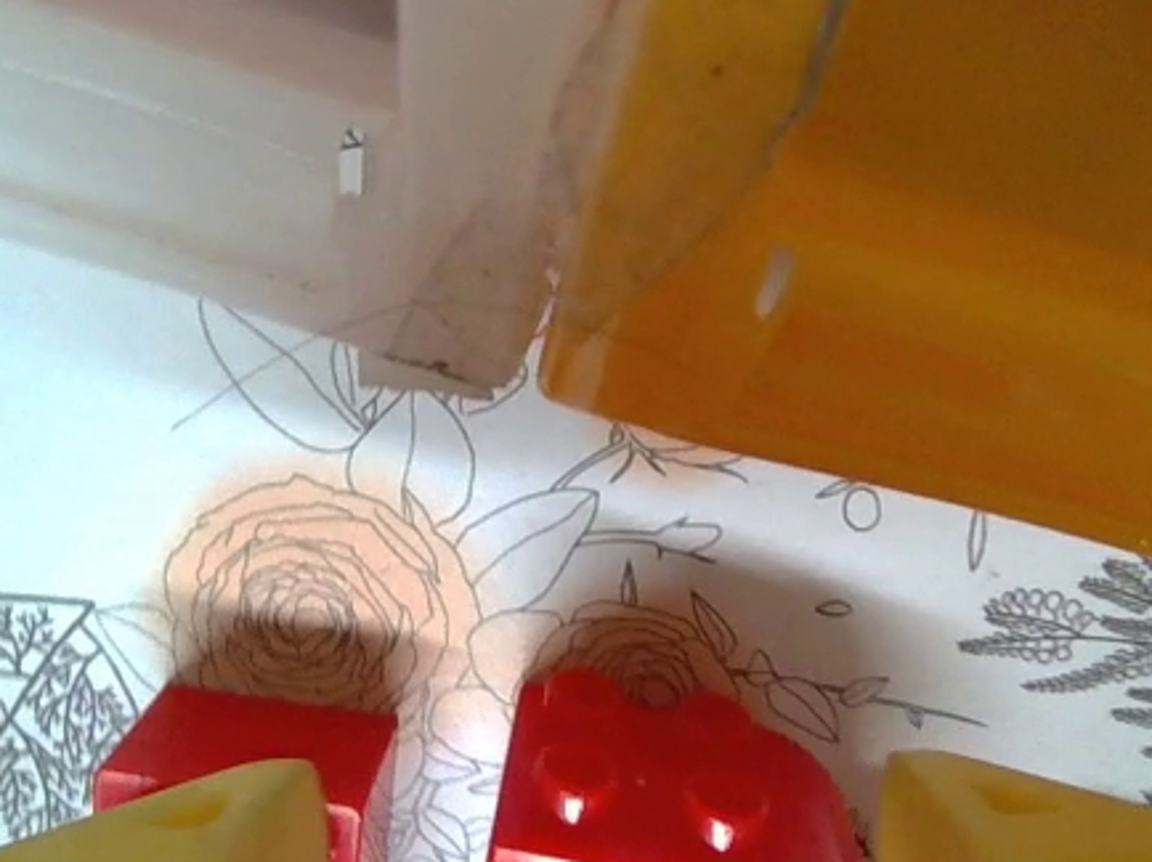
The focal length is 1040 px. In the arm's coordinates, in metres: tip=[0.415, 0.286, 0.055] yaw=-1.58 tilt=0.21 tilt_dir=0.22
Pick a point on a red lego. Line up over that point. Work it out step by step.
Red lego: at (195, 733)
Spot straight below the gripper: (606, 712)
Gap right in the image ≈ -0.051 m
Gap up in the image ≈ -0.011 m
Image right, in the arm's axes = (cos(yaw), sin(yaw)) = (cos(-1.58), sin(-1.58)) = (-0.009, -1.000)
Image up, in the arm's axes = (-sin(yaw), cos(yaw)) = (1.000, -0.009)
Move = gap right × image right + gap up × image up = -0.051 × (-0.009, -1.000) + (-0.011) × (1.000, -0.009) = (-0.011, 0.051) m
Goal = tip + move = (0.415, 0.286) + (-0.011, 0.051) = (0.404, 0.337) m
Distance to move = √((-0.011)² + 0.051²) = 0.052 m
Lined up already (within 0.02 m)? 0.052 ≥ 0.02, so no
